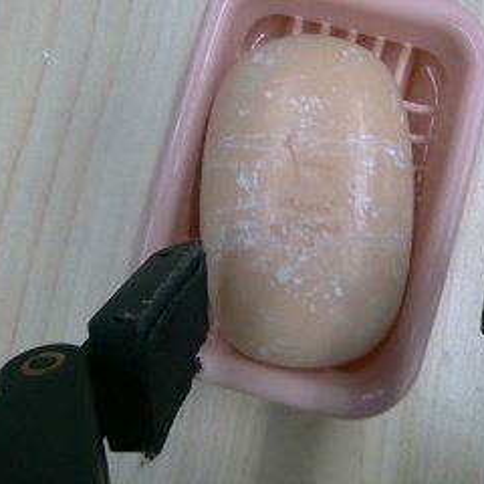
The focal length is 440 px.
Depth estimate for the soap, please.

10.9 cm

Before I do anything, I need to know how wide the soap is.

5.6 cm

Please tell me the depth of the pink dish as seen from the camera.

12.8 cm

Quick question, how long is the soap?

8.9 cm

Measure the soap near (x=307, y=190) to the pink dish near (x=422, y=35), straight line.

6.2 cm

